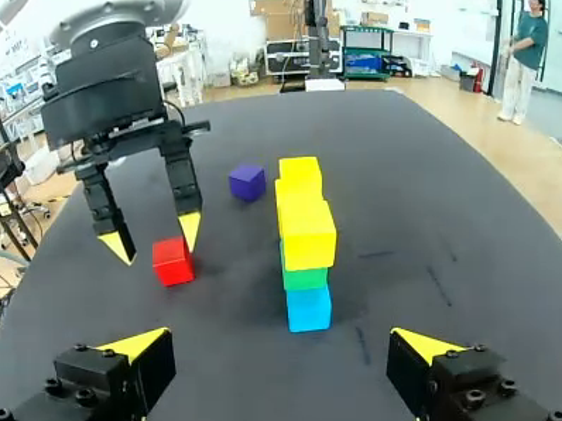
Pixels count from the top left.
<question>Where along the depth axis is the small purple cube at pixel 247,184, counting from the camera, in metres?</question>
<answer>About 0.33 metres</answer>
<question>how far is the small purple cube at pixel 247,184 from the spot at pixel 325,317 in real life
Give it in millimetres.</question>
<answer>About 179 millimetres</answer>
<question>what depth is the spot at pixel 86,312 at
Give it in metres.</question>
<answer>About 0.23 metres</answer>
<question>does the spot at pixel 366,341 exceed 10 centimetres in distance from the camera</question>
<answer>Yes</answer>
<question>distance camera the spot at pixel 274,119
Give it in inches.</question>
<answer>About 22 inches</answer>
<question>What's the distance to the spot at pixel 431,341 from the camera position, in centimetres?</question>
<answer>About 8 centimetres</answer>
